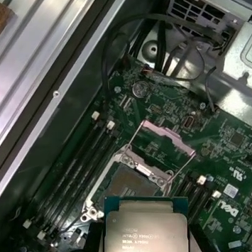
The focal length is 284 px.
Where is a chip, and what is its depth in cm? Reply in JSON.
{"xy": [145, 236], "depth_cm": 14.6}
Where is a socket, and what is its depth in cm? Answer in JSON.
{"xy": [131, 185], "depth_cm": 32.0}
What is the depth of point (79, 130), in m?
0.33
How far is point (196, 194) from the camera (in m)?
0.31
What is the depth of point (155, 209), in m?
0.15
